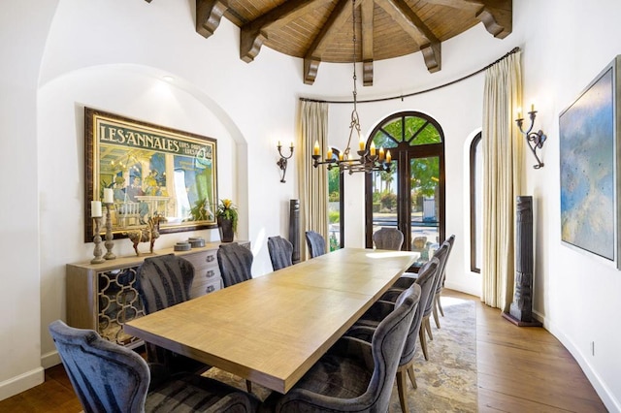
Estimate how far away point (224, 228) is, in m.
4.008
